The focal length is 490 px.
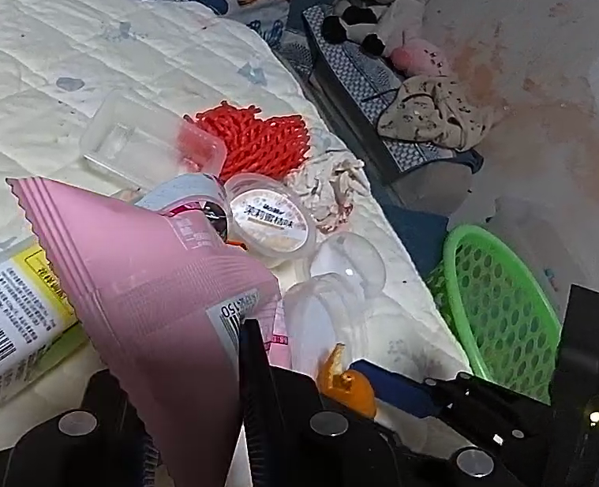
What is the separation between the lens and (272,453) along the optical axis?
3.04 inches

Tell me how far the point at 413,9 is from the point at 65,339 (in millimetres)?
1378

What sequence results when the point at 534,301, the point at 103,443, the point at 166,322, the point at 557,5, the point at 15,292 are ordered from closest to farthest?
the point at 103,443
the point at 166,322
the point at 15,292
the point at 534,301
the point at 557,5

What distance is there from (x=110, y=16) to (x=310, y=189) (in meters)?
0.288

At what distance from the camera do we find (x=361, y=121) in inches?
49.75

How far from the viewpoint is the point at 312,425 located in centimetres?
8.1

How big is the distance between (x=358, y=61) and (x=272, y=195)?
43.27 inches

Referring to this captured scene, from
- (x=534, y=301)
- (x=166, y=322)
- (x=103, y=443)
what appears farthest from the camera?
(x=534, y=301)

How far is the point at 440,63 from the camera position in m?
1.270

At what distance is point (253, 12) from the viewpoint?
3.824 ft

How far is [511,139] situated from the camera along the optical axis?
1170mm

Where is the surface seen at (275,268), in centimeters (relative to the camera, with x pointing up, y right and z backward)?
(-1.7, -1.6, -32.8)

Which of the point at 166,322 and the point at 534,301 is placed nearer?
the point at 166,322

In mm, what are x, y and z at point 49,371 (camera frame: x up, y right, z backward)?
(-61, -112, -198)

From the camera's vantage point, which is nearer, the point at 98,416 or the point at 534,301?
the point at 98,416

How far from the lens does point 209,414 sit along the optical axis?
0.330 ft

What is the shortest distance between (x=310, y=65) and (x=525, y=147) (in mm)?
696

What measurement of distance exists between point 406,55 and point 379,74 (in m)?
0.099

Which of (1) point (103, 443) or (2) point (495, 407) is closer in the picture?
(1) point (103, 443)

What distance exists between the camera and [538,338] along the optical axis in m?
0.583

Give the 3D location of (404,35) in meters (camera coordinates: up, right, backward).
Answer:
(0.579, 0.321, -1.280)

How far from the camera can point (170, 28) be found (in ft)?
1.589

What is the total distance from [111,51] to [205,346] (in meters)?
0.376
